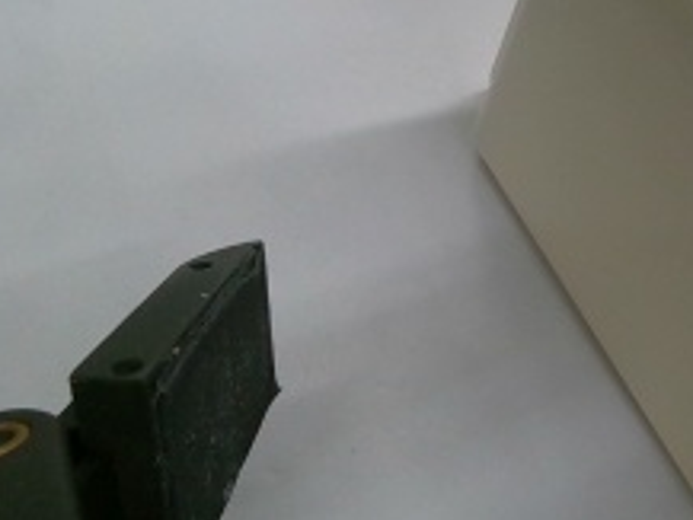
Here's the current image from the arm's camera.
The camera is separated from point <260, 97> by 18.3 cm.
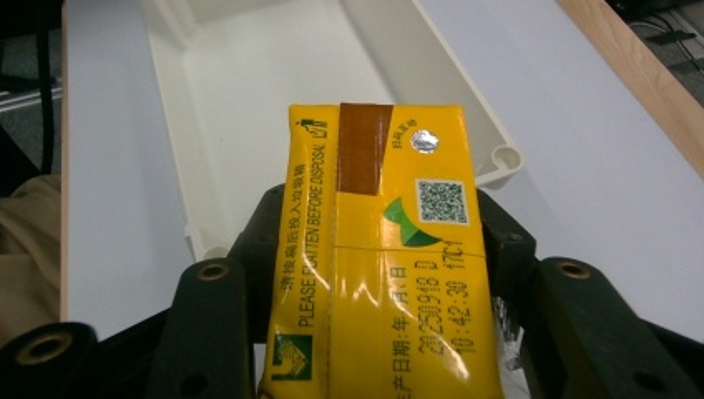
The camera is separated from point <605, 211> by 28.3 cm.
